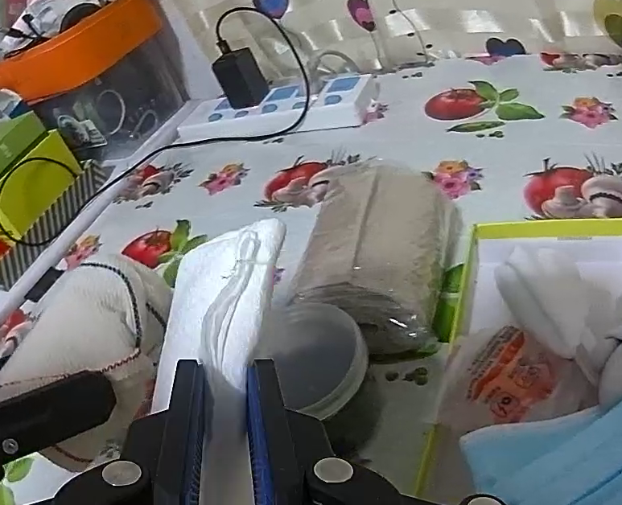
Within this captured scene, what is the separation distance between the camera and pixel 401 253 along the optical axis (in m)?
0.274

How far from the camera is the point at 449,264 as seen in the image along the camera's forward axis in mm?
331

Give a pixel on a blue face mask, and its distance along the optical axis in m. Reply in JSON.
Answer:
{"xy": [568, 467], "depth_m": 0.152}

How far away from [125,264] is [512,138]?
1.206ft

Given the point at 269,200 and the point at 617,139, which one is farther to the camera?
the point at 269,200

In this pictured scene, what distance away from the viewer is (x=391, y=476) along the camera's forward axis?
237 mm

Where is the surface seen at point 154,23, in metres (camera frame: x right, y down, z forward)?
(-0.223, -0.345, 0.658)

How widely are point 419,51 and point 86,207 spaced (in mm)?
482

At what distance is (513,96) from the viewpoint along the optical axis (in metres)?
0.464

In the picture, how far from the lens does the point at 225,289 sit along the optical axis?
130 millimetres

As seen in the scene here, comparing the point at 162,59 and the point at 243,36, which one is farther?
the point at 162,59

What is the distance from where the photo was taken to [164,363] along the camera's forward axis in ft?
0.429

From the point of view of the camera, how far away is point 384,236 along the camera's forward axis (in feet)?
0.922

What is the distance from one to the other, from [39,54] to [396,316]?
58.1 cm

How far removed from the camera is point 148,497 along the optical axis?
0.239ft

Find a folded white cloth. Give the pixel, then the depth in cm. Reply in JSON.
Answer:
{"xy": [226, 322], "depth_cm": 12.5}

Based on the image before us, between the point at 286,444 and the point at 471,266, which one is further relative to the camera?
the point at 471,266

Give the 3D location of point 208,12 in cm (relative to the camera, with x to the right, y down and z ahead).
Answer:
(-13.6, -34.4, 63.9)

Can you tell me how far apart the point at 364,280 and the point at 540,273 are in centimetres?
9.2
